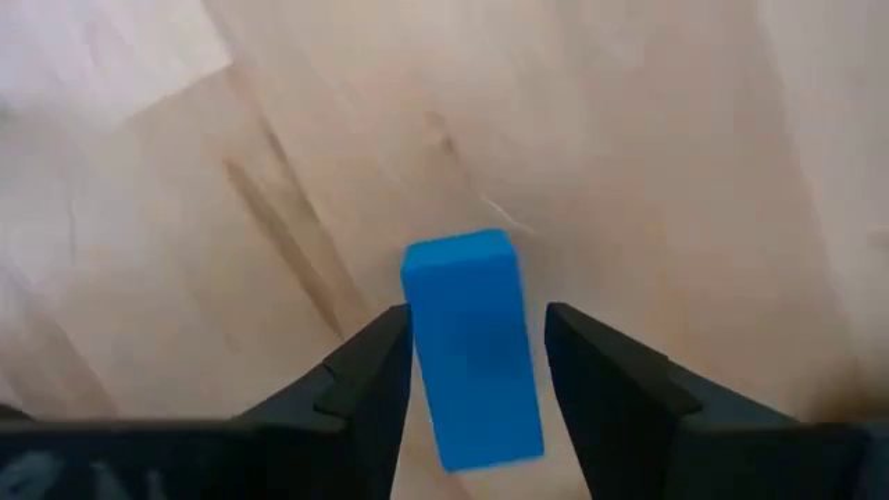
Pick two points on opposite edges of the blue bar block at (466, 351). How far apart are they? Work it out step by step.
Real size ≈ 2.8 cm
Opposite edges: (420, 360), (528, 341)
Apparent size = √((528 − 420)² + (360 − 341)²) = 110 px
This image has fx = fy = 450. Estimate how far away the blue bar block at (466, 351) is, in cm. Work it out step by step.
Depth = focal length × real size ÷ apparent size = 450 × 2.8 ÷ 110 = 11.5 cm
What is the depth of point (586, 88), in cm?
13.3
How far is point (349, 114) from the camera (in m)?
0.13
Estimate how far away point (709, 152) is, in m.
0.14
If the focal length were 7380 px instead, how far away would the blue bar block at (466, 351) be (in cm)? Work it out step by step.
Depth = focal length × real size ÷ apparent size = 7380 × 2.8 ÷ 110 = 187.9 cm
